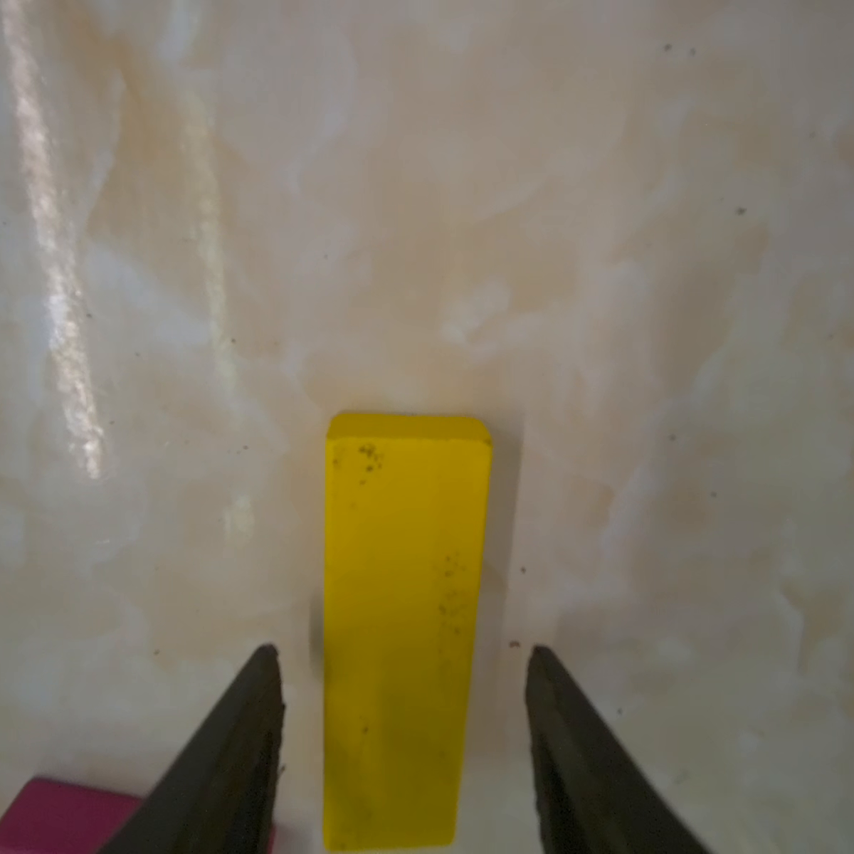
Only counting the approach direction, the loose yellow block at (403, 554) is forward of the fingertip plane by 0.7 cm.
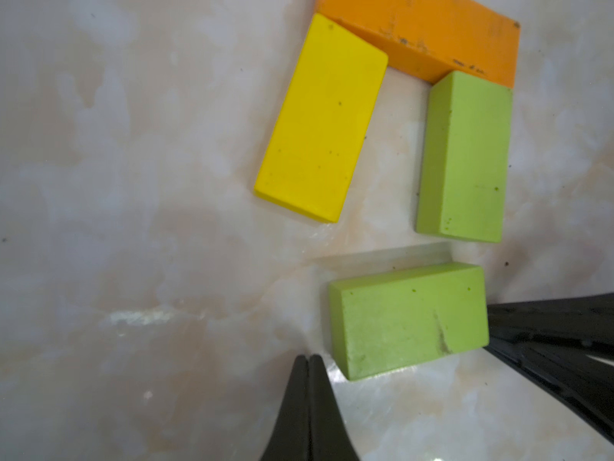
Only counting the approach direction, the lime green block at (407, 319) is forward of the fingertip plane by 0.6 cm.
